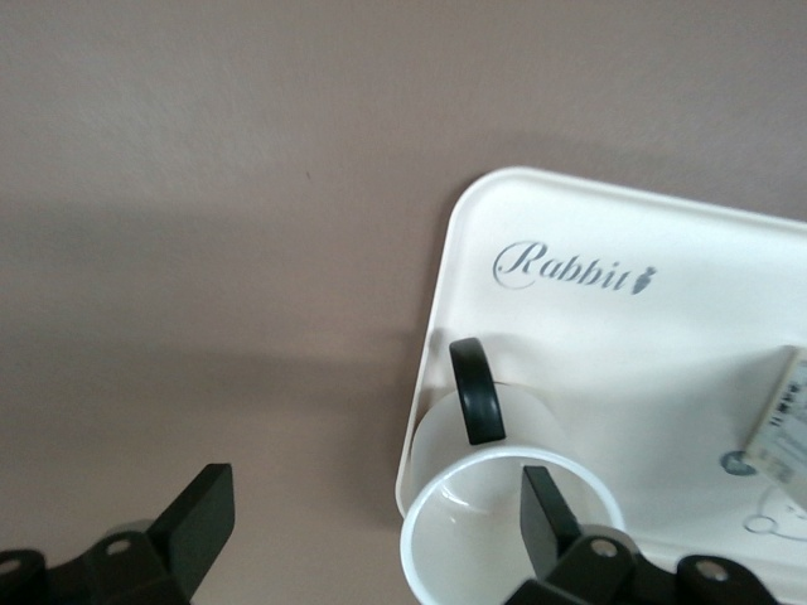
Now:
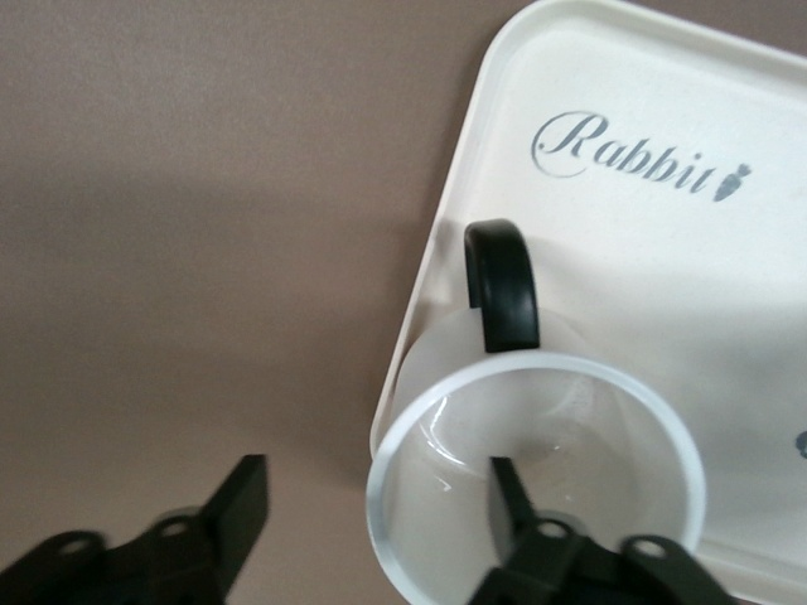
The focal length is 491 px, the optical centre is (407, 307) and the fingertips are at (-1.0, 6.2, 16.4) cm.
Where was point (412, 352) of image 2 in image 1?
[422, 426]
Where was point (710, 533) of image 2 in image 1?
[664, 538]
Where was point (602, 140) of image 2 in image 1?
[544, 259]
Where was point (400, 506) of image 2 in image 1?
[424, 546]
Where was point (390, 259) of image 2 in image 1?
[397, 359]
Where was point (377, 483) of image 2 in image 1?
[409, 534]
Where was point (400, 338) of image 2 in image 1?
[411, 417]
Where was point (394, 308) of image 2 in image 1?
[403, 394]
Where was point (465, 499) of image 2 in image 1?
[472, 532]
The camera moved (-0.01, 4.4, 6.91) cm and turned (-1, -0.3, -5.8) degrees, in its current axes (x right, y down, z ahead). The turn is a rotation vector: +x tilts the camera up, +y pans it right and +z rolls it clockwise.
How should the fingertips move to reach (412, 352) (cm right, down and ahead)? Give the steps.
In image 1: (422, 426)
Lens distortion: small
Corrected for the turn = (422, 426) rotated by (1, 0.3, 5.8) degrees = (413, 418)
Shift in y = 418 − 352 = 66 px
Pixels from centre = 418 − 307 = 111 px
Depth = (focal length × move down − pixels from centre × move ahead) / shift = (491 × 4.4 − 111 × 6.91) / 66 = (2160.4 − 767.01) / 66 = 1393.39 / 66 = 21.1 cm
Right of the camera = (x − centre x) × depth / focal length = (412 − 407) × 21.1 / 491 = 0.2 cm
Down from the camera = (y − centre y) × depth / focal length = (352 − 307) × 21.1 / 491 = 1.9 cm
From the fingertips = (right, down, depth) − fingertips = (0.2, 1.9, 21.1) − (-1.0, 6.2, 16.4) = (1.2, -4.3, 4.7) cm
Between the fingers? no
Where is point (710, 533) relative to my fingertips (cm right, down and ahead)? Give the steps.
In image 1: (664, 538)
Lens distortion: small
Corrected for the turn = (664, 538) rotated by (1, 0.3, 5.8) degrees = (641, 553)
Shift in x = 641 − 710 = -69 px
Pixels from centre = 641 − 407 = 234 px
Depth = (focal length × move right − pixels from centre × move ahead) / shift = (491 × (-0.01) − 234 × 6.91) / (-69) = (-4.91 − 1616.94) / (-69) = -1621.85 / (-69) = 23.5 cm
Right of the camera ≈ 14.7 cm
Down from the camera ≈ 11.0 cm
From the fingertips = (right, down, depth) − fingertips = (14.7, 11.0, 23.5) − (-1.0, 6.2, 16.4) = (15.7, 4.8, 7.1) cm
Between the fingers? no
